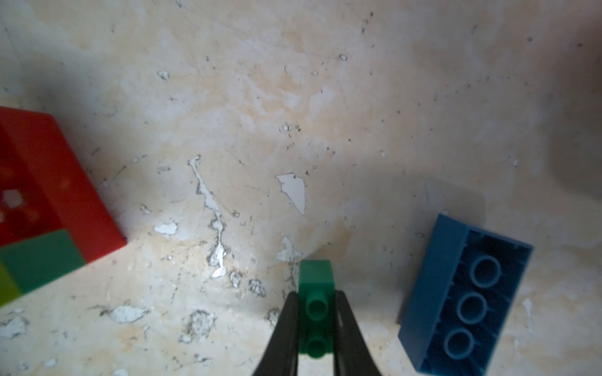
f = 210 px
### Estimate the distance from the camera to the small brick at (316, 283).
approx. 8.5 centimeters

### I want to know how far the loose long brick at (456, 293) is from the camera.
approx. 9.2 centimeters

### For the log: distance between the spot at pixel (353, 136) and the spot at pixel (433, 54)?
approx. 5.1 centimeters

### Give the depth of the spot at pixel (547, 26) relative to the camera.
approx. 10.0 centimeters

### Where along the depth axis is the spot at pixel (541, 323), counting from the camera?
approx. 11.7 centimeters

